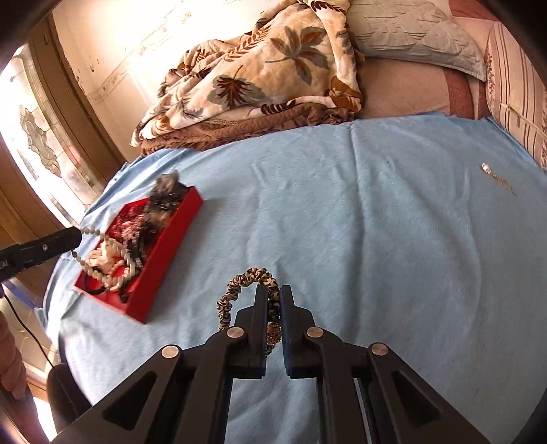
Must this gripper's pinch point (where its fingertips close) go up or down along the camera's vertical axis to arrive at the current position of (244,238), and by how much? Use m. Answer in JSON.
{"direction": "up", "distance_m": 0.032}

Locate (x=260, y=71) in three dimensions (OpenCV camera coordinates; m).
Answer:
(-0.021, -0.366, 0.363)

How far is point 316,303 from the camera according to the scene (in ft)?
0.591

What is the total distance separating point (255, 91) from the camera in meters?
0.394

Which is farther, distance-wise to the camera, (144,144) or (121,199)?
(144,144)

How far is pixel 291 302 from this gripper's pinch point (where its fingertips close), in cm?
2.8

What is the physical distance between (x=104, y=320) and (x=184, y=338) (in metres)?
0.182

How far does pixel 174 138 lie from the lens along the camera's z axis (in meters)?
0.618

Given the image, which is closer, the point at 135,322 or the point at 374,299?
the point at 374,299

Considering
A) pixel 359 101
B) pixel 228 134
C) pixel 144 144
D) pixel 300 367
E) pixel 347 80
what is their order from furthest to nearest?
1. pixel 144 144
2. pixel 228 134
3. pixel 359 101
4. pixel 347 80
5. pixel 300 367

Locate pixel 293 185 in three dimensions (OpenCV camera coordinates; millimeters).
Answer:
(35, -73, 303)

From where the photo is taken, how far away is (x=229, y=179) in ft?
1.240

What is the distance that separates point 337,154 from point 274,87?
0.229 m

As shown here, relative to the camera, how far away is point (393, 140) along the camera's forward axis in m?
0.304

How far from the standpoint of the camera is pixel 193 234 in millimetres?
305

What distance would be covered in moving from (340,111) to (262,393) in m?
0.527

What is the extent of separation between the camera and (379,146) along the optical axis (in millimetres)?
306

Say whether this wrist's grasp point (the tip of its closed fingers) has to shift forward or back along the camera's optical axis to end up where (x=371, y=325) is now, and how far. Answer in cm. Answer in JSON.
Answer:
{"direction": "forward", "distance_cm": 1.9}

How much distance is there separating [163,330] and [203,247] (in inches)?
4.88

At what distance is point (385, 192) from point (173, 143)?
2.082ft

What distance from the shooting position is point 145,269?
0.234 metres

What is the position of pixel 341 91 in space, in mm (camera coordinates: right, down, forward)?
(165, -333, 380)

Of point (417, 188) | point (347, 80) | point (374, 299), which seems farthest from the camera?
point (347, 80)

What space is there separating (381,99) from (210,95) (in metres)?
0.421

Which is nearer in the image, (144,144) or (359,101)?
(359,101)

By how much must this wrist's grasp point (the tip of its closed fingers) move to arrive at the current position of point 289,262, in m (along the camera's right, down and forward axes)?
(0.020, -0.008, 0.091)

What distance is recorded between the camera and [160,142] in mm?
655
